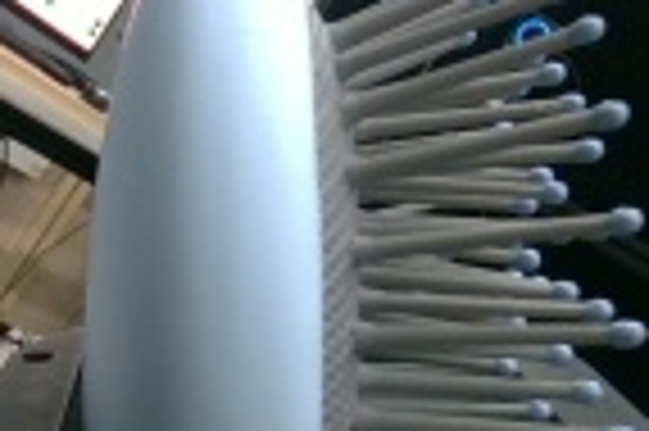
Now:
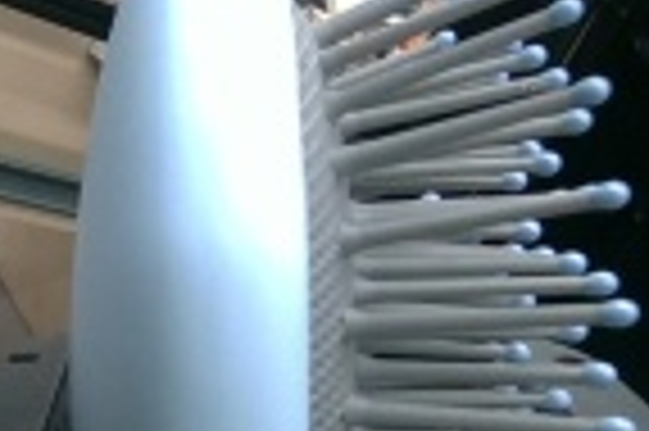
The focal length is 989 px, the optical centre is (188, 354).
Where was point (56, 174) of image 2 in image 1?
out of view
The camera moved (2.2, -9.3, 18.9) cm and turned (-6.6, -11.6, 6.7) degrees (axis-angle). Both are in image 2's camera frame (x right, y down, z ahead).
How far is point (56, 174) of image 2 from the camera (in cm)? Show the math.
In image 1: out of view, so can't triangulate
Estimated depth: about 145.1 cm
